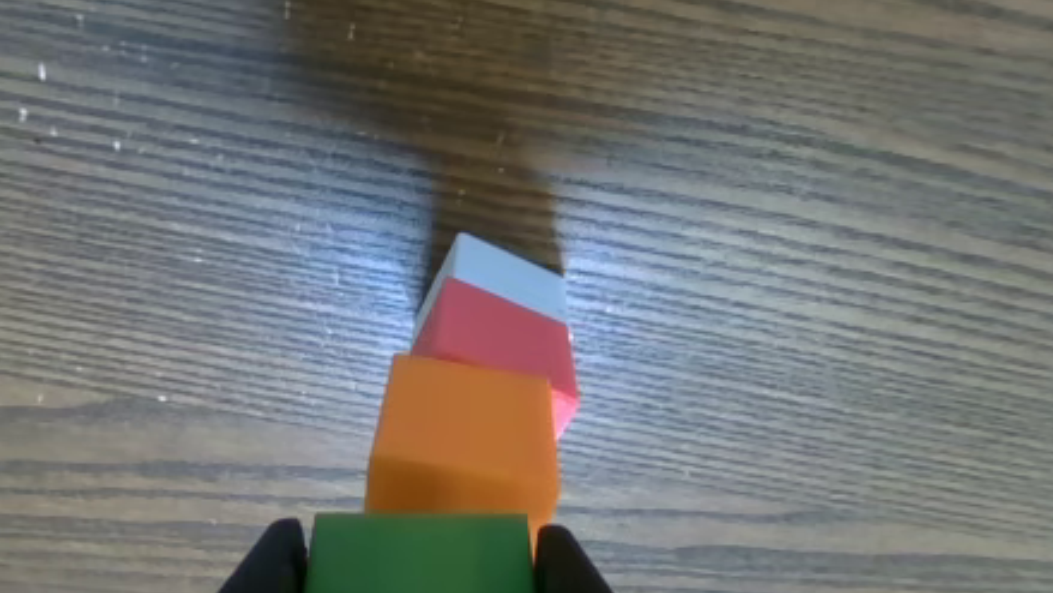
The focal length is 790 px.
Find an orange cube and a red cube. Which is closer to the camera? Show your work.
Orange cube: at (468, 438), depth ≈ 11.1 cm
Red cube: at (502, 337), depth ≈ 14.0 cm
Depths: 11.1 < 14.0
Answer: orange cube
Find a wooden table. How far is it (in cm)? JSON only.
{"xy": [3, 246], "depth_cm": 17.9}
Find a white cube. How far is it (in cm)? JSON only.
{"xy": [504, 274], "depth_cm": 16.1}
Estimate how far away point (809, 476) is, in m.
0.193
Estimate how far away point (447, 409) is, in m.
0.115
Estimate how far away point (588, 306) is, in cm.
17.6
